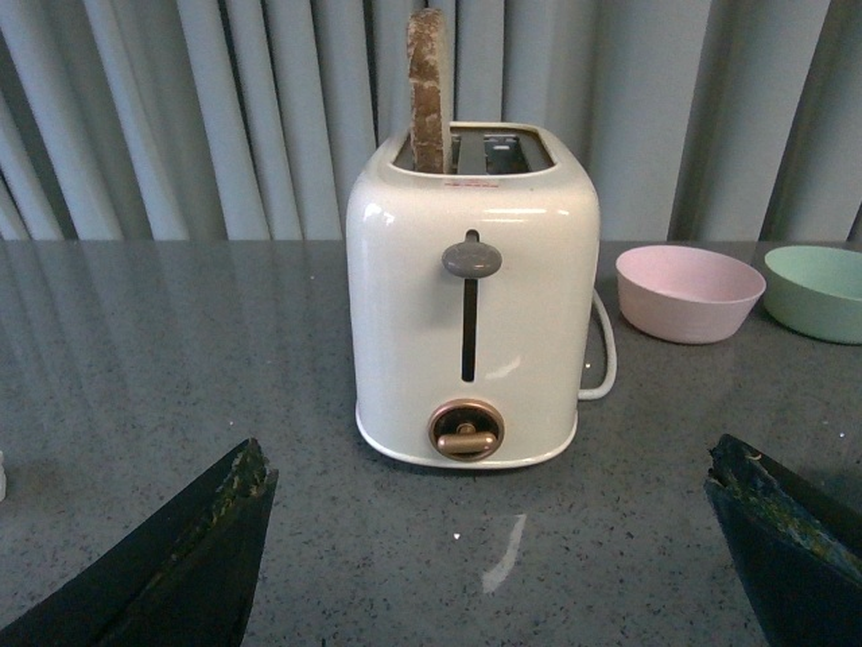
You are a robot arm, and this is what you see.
Comparing distances from the fingertips to the toaster and to the green bowl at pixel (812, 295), the shorter one belongs to the toaster.
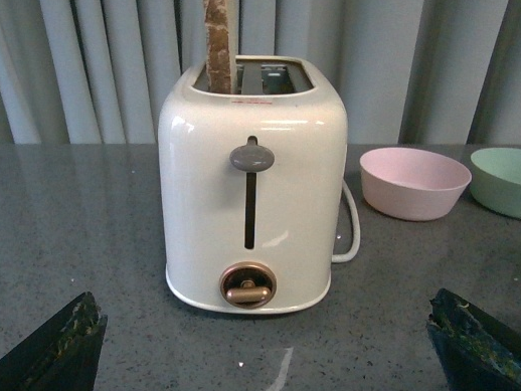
Comparing distances from the fingertips to the toaster and to the green bowl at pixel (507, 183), the shorter one belongs to the toaster.
